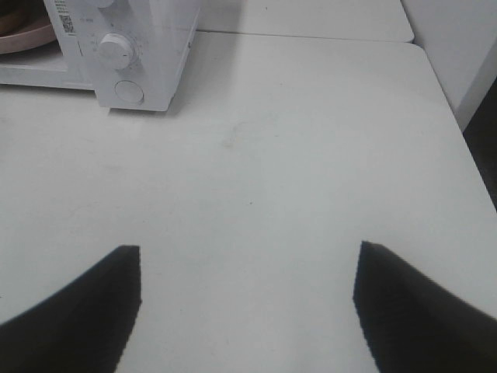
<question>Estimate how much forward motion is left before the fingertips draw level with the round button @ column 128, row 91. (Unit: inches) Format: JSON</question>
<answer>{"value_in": 16.1}</answer>
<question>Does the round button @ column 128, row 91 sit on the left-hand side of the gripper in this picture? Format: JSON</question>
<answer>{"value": true}</answer>
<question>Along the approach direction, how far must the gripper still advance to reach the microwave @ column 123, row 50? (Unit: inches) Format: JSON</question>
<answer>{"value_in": 14.2}</answer>
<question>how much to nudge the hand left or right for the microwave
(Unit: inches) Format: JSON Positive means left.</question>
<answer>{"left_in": 5.3}</answer>
